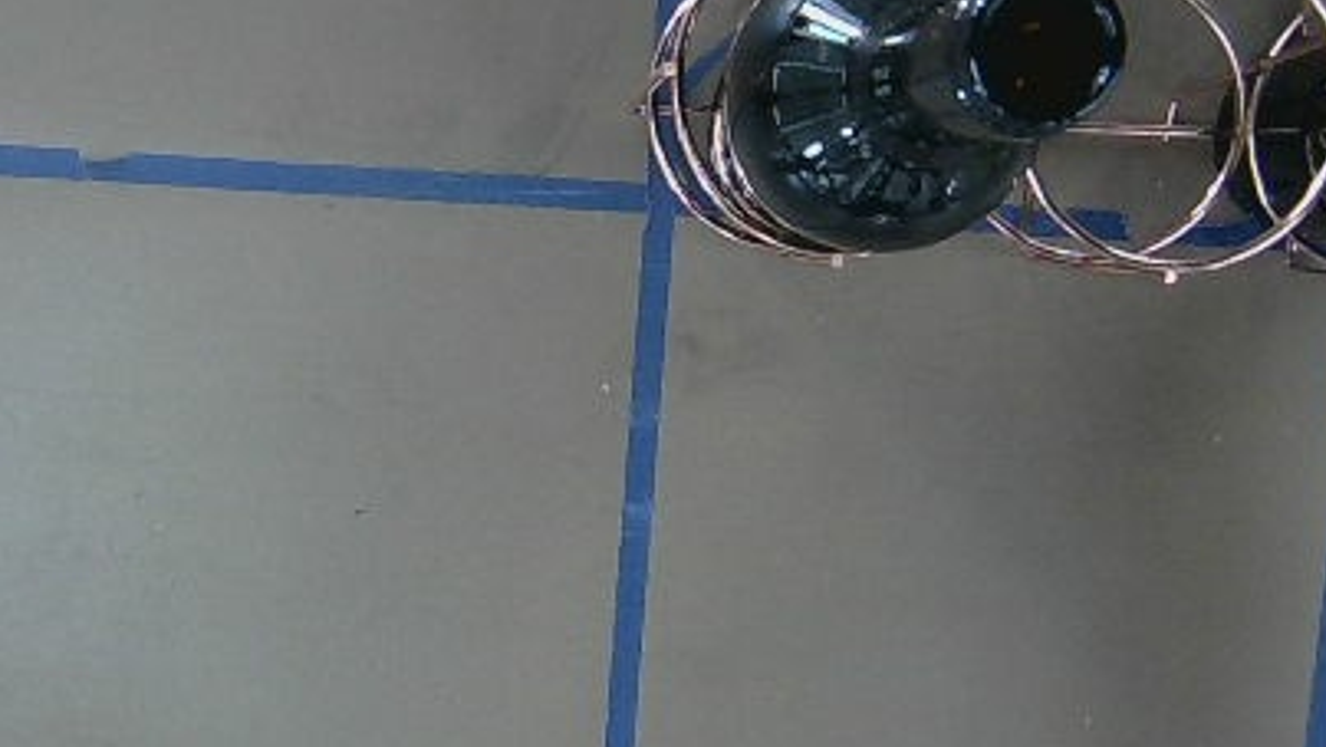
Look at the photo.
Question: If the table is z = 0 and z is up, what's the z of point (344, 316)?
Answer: Its height is 0.0 in.

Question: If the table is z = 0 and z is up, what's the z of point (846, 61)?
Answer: It's 7.1 in up.

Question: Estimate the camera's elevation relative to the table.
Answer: It's 19.8 in up.

